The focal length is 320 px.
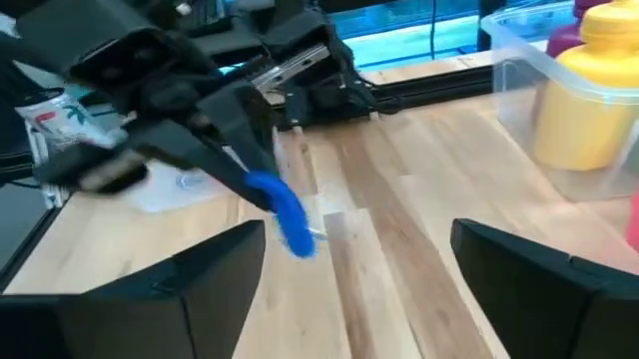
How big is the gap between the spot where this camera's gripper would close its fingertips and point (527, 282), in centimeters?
5.0

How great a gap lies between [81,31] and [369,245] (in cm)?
26.7

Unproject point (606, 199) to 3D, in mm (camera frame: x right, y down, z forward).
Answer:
(268, 19, 311)

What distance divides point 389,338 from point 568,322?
8.46 inches

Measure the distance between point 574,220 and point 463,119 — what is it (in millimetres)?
194

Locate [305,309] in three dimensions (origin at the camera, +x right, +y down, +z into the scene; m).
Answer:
(-0.018, 0.112, 0.284)

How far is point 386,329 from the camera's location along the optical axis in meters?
0.261

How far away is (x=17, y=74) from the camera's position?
0.392 metres

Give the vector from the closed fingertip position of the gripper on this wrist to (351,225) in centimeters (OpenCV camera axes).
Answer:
(1.7, 2.9, 23.4)

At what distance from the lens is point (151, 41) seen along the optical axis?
0.506ft

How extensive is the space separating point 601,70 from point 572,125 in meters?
0.046

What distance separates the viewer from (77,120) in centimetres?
42.3

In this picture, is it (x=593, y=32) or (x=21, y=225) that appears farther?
(x=21, y=225)

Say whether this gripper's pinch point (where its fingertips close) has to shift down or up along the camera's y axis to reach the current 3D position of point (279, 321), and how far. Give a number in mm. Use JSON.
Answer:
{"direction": "down", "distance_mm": 102}

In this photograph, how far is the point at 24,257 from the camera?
0.389m

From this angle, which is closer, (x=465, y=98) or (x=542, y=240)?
(x=542, y=240)

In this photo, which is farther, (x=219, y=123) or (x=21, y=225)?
(x=21, y=225)

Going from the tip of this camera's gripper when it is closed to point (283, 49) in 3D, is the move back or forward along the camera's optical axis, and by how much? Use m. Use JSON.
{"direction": "forward", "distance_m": 0.095}

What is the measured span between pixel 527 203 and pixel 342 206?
0.185m

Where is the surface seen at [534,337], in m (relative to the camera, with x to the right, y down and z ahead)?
(0.046, 0.035, 0.072)

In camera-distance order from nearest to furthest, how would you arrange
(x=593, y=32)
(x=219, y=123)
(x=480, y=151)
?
(x=219, y=123)
(x=593, y=32)
(x=480, y=151)

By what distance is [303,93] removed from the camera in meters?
0.491

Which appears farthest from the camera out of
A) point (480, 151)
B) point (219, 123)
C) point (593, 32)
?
point (480, 151)

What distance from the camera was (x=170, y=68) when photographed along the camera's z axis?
0.552 feet

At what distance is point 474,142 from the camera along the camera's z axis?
16.02 inches

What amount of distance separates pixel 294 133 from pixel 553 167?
0.323 meters

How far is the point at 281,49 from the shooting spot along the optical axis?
203 mm
